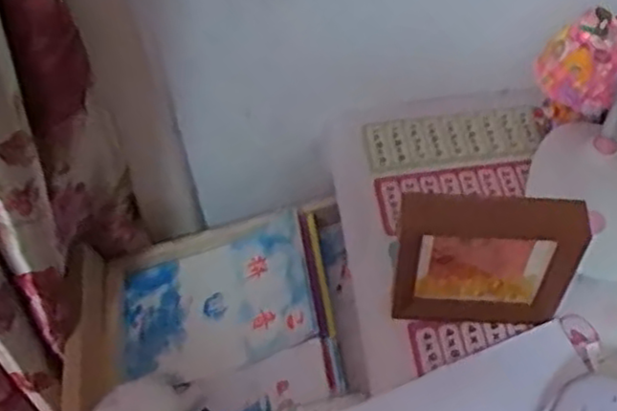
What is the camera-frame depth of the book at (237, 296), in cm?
64.5
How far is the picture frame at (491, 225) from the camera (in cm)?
49.4
